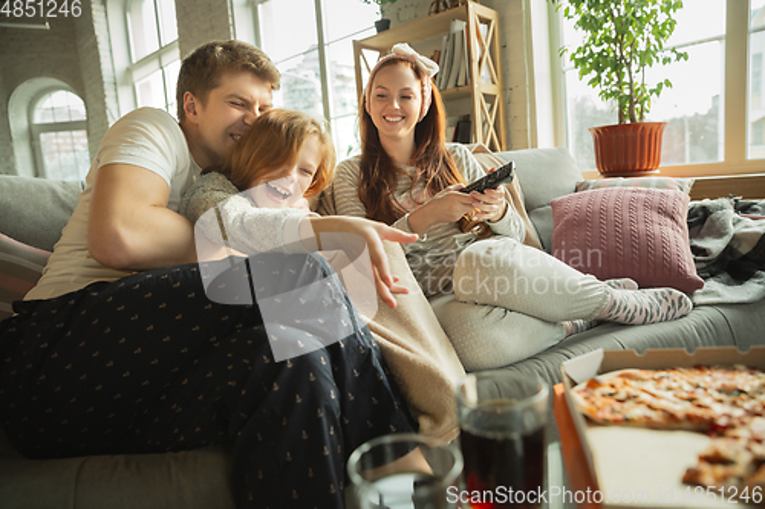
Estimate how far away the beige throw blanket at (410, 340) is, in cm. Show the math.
Opposite edges: (384, 241), (450, 440)
True size ≈ 35.6 cm
Apparent size = √((450 - 384)² + (440 - 241)²) = 210 px
Focal length ≈ 500 px
Distance from the camera = focal length · true size / apparent size = 500 · 35.6 / 210 = 84.8 cm
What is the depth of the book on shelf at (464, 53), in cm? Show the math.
Opposite edges: (464, 22), (458, 86)
True size ≈ 34.8 cm
Apparent size = √((464 - 458)² + (86 - 22)²) = 64 px
Distance from the camera = focal length · true size / apparent size = 500 · 34.8 / 64 = 271.9 cm
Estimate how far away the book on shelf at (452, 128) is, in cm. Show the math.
Opposite edges: (453, 116), (451, 141)
True size ≈ 14.9 cm
Apparent size = √((453 - 451)² + (141 - 116)²) = 25 px
Distance from the camera = focal length · true size / apparent size = 500 · 14.9 / 25 = 298.0 cm
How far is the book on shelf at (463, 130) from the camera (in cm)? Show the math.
Opposite edges: (465, 114), (461, 143)
True size ≈ 16.3 cm
Apparent size = √((465 - 461)² + (143 - 114)²) = 29 px
Distance from the camera = focal length · true size / apparent size = 500 · 16.3 / 29 = 281.0 cm
